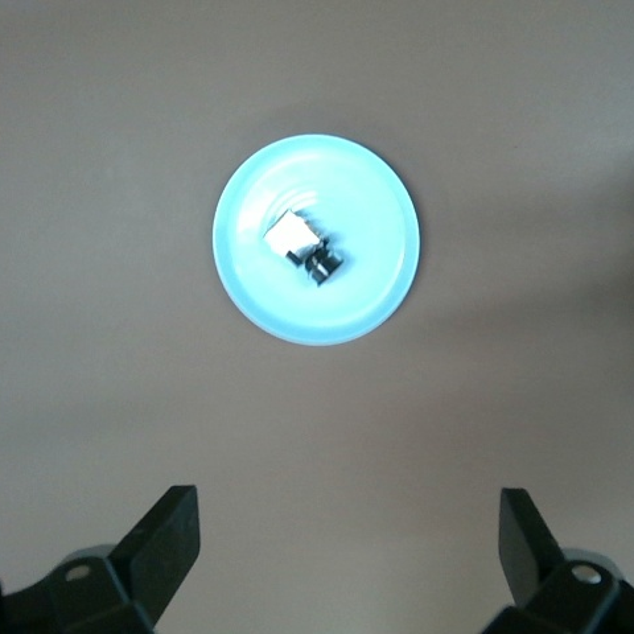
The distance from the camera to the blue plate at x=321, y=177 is 0.452 m.
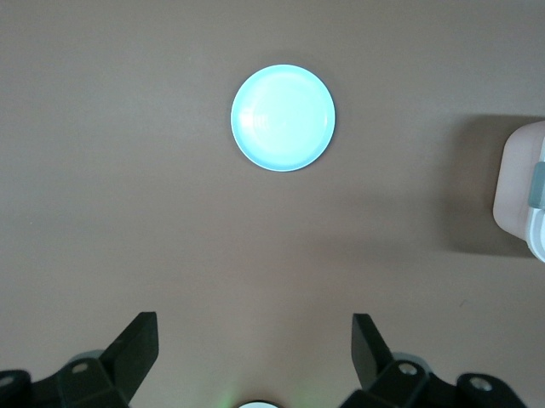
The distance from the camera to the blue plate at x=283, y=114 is 0.595 m.
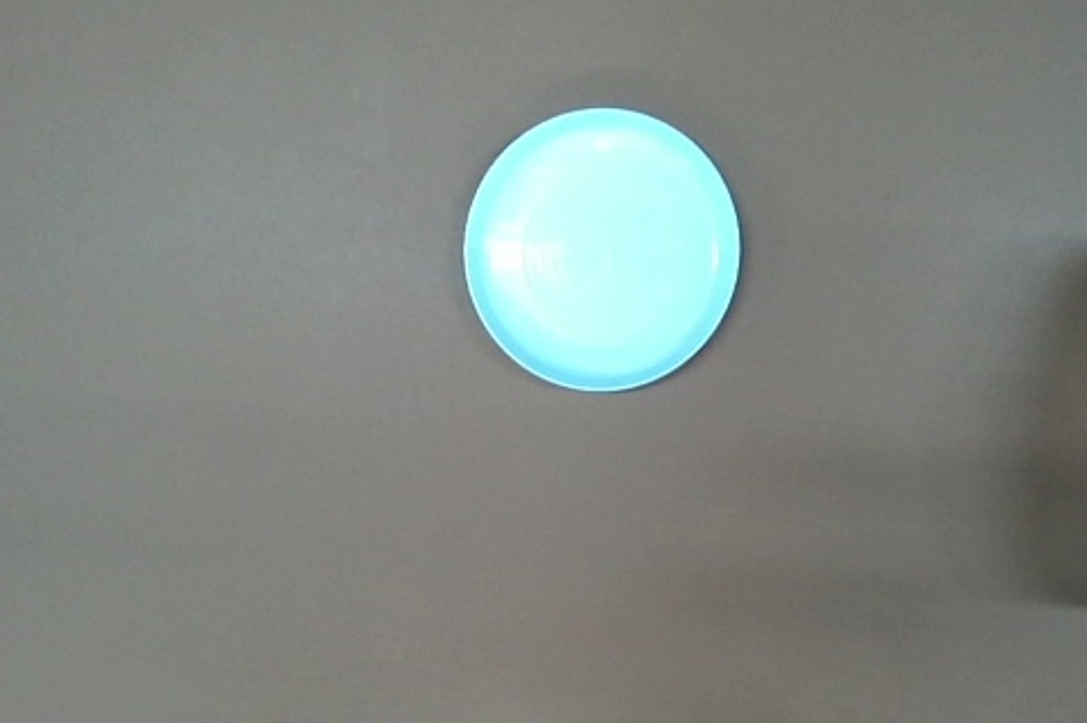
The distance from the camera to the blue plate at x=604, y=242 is 0.596 m.
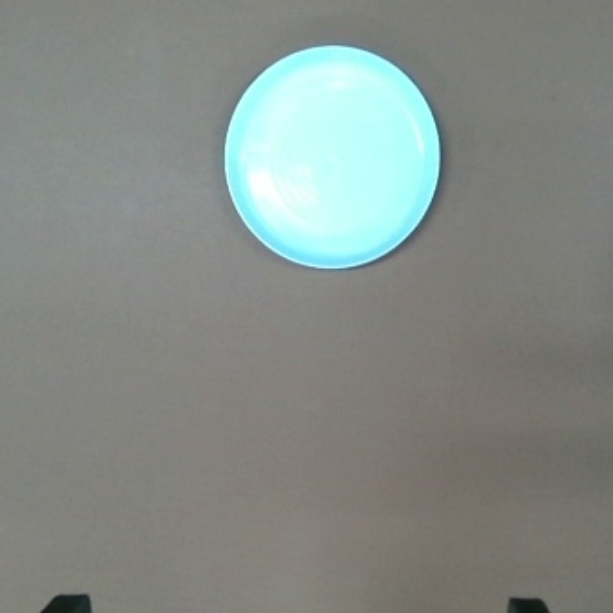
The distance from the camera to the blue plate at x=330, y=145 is 0.610 m.
